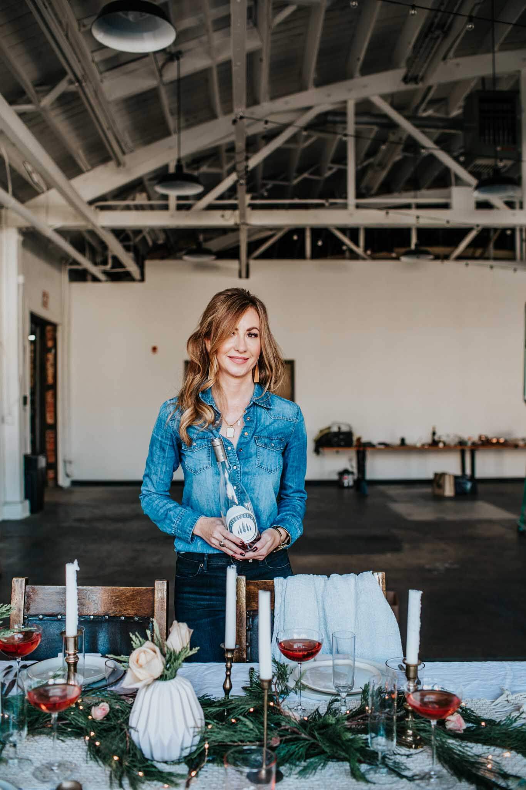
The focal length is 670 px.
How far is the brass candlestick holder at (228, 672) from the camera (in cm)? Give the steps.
Edge pixels: (229, 648), (225, 698)
Real size ≈ 10.1 cm
Size in pixels = √((229 − 225)² + (698 − 648)²) = 50 px
Distance from the camera = focal length × real size ÷ size in pixels = 670 × 10.1 ÷ 50 = 135.3 cm
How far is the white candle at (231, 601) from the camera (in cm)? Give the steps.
Edge pixels: (231, 564), (229, 649)
Real size ≈ 17.1 cm
Size in pixels = √((231 − 229)² + (649 − 564)²) = 85 px
Distance from the camera = focal length × real size ÷ size in pixels = 670 × 17.1 ÷ 85 = 134.8 cm
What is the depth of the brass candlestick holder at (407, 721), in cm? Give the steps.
Edge pixels: (409, 663), (409, 749)
Real size ≈ 16.1 cm
Size in pixels = 749 − 663 = 86 px
Distance from the camera = focal length × real size ÷ size in pixels = 670 × 16.1 ÷ 86 = 125.4 cm
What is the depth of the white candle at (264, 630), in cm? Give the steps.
Edge pixels: (263, 590), (265, 681)
Real size ≈ 14.6 cm
Size in pixels = √((265 − 263)² + (681 − 590)²) = 91 px
Distance from the camera = focal length × real size ÷ size in pixels = 670 × 14.6 ÷ 91 = 107.5 cm
